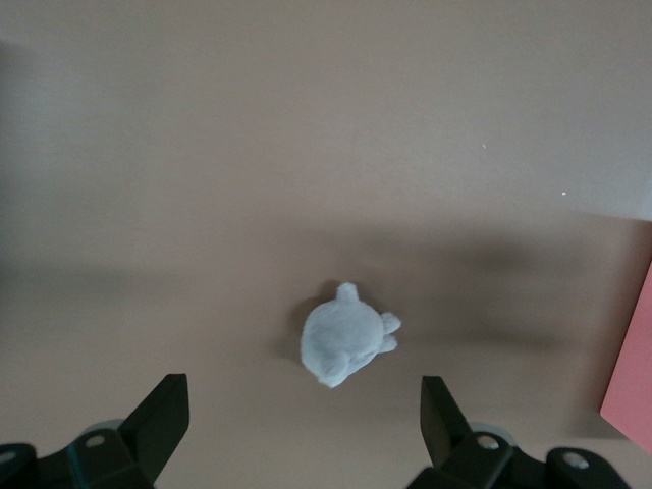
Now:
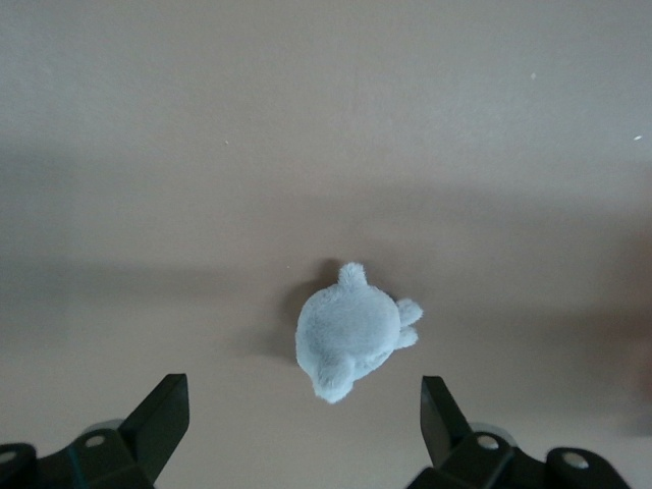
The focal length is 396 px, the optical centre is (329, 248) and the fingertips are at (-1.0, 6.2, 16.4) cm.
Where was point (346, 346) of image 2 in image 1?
[342, 345]
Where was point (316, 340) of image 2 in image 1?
[319, 341]
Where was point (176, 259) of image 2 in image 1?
[210, 275]
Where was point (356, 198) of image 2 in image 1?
[351, 233]
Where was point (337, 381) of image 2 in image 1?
[336, 370]
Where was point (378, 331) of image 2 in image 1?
[366, 335]
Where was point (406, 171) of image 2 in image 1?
[390, 214]
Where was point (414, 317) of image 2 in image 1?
[394, 327]
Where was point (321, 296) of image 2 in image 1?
[323, 308]
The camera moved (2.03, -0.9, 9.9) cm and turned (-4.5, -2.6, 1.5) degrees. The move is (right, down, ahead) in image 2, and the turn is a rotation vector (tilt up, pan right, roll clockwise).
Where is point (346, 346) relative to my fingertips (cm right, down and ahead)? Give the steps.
In image 1: (342, 345)
Lens distortion: small
With the camera's turn undone = (342, 345) rotated by (4.5, 2.6, -1.5) degrees = (362, 312)
Shift in y = 312 - 346 = -34 px
Pixels from centre = 312 - 248 = 64 px
Depth = (focal length × move down - pixels from centre × move ahead) / shift = (396 × (-0.9) - 64 × 9.9) / (-34) = (-356.4 - 633.6) / (-34) = -990 / (-34) = 29.1 cm
Right of the camera = (x - centre x) × depth / focal length = (346 - 329) × 29.1 / 396 = 1.2 cm
Down from the camera = (y - centre y) × depth / focal length = (346 - 248) × 29.1 / 396 = 7.2 cm
From the fingertips = (right, down, depth) - fingertips = (1.2, 7.2, 29.1) - (-1.0, 6.2, 16.4) = (2.2, 1.0, 12.7) cm
Is that point where the fingertips would close? no
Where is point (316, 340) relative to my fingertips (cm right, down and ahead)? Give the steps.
In image 1: (319, 341)
Lens distortion: small
With the camera's turn undone = (319, 341) rotated by (4.5, 2.6, -1.5) degrees = (339, 309)
Shift in y = 309 - 340 = -31 px
Pixels from centre = 309 - 248 = 61 px
Depth = (focal length × move down - pixels from centre × move ahead) / shift = (396 × (-0.9) - 61 × 9.9) / (-31) = (-356.4 - 603.9) / (-31) = -960.3 / (-31) = 31.0 cm
Right of the camera = (x - centre x) × depth / focal length = (316 - 329) × 31.0 / 396 = -1.0 cm
Down from the camera = (y - centre y) × depth / focal length = (340 - 248) × 31.0 / 396 = 7.2 cm
From the fingertips = (right, down, depth) - fingertips = (-1.0, 7.2, 31.0) - (-1.0, 6.2, 16.4) = (0.0, 1.0, 14.6) cm
Is that point where the fingertips would close? no
